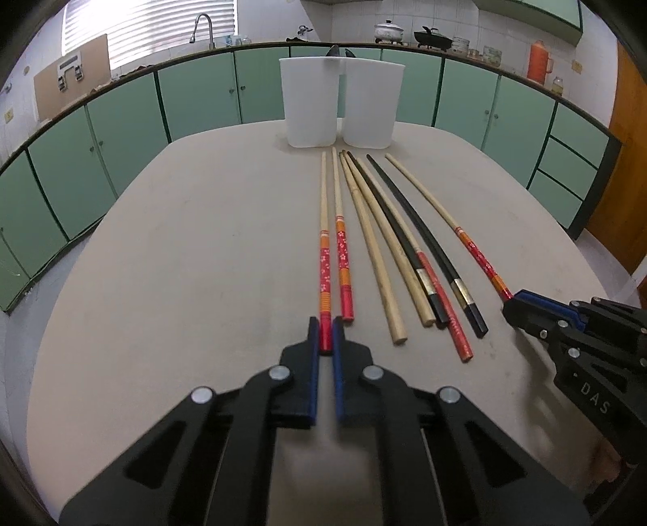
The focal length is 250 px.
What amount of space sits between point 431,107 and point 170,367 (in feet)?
5.879

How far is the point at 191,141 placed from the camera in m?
0.357

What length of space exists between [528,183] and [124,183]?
7.960 feet

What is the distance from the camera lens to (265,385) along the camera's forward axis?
0.240 ft

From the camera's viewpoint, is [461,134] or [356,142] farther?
[461,134]

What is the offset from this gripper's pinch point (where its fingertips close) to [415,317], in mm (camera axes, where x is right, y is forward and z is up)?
(52, 3, 5)

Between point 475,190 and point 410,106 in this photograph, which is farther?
point 410,106

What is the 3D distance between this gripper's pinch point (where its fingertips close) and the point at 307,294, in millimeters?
25

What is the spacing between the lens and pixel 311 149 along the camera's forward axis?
11.64 inches

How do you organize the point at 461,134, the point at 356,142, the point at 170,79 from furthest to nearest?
1. the point at 461,134
2. the point at 170,79
3. the point at 356,142

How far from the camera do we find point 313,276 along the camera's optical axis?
153 mm

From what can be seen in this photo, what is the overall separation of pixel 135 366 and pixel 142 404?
0.025m

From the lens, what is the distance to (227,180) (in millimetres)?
243

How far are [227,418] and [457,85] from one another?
173.1 centimetres

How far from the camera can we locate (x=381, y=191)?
219 millimetres

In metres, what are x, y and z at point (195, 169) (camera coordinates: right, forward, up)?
(-0.166, 0.270, 0.124)

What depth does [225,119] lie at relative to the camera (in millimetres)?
1291

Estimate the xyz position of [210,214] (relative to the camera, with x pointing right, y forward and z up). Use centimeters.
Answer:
(-10.2, 20.1, 4.6)

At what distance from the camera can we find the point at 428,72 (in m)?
1.131

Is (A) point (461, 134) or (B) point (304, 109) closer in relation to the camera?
(B) point (304, 109)

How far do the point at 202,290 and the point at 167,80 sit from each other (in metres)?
1.508

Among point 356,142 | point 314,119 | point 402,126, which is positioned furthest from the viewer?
point 402,126

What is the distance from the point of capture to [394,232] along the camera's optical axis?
0.181 meters

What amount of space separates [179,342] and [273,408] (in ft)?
0.280

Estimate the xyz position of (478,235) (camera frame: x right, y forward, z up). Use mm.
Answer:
(132, 184, 26)

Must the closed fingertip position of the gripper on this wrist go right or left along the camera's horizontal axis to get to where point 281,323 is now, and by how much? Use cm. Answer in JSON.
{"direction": "left", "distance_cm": 2.3}

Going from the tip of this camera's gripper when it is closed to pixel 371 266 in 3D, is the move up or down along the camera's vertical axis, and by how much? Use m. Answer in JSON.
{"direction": "up", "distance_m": 0.034}
